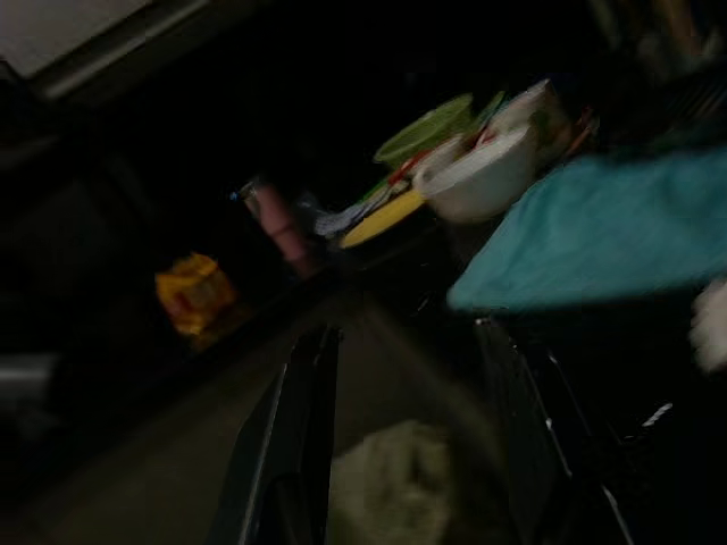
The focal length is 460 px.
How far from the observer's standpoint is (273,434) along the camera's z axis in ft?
0.233

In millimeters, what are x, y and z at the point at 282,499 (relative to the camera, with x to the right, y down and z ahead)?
(-12, 32, 64)

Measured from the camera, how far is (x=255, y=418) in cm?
7.6

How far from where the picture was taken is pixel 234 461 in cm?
7.0

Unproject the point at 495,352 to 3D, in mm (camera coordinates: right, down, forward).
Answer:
(27, 17, 99)

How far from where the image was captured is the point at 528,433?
78 millimetres

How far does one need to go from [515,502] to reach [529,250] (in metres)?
0.313

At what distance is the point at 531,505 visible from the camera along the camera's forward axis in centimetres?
7.5

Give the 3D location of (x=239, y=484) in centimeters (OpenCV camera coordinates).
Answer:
(-1.8, 3.0, 6.6)

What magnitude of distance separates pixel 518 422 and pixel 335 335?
0.041m

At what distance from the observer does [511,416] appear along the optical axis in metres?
0.087

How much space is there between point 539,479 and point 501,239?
0.357m

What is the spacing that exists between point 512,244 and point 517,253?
17mm

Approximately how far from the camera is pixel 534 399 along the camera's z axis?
0.254 feet

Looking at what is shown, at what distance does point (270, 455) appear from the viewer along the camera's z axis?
6.8 centimetres

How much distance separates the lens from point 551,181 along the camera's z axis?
0.404 m
